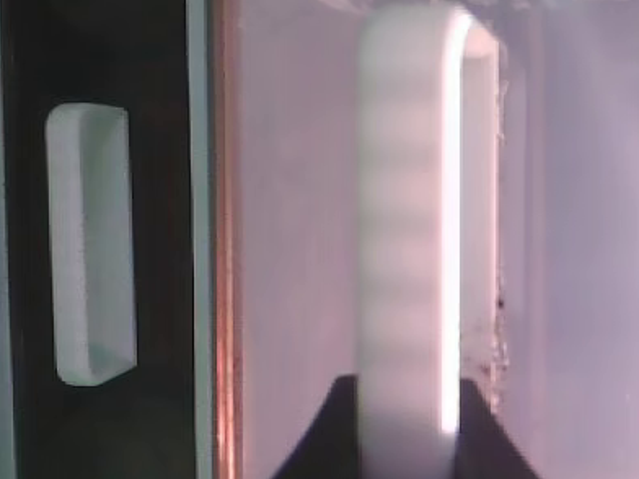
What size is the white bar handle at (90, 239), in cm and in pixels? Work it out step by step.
True size: about 10.0 cm
Edge pixels: (85, 105), (97, 385)
Size in pixels = sqrt((97 - 85)^2 + (385 - 105)^2) = 280 px
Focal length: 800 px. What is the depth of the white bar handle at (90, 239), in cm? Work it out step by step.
Distance from the camera = focal length * true size / size in pixels = 800 * 10.0 / 280 = 28.6 cm
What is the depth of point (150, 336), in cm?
30.7
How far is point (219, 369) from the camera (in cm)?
30.0
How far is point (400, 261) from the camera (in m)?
0.095
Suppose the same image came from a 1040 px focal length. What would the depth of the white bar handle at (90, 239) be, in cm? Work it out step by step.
Distance from the camera = focal length * true size / size in pixels = 1040 * 10.0 / 280 = 37.1 cm
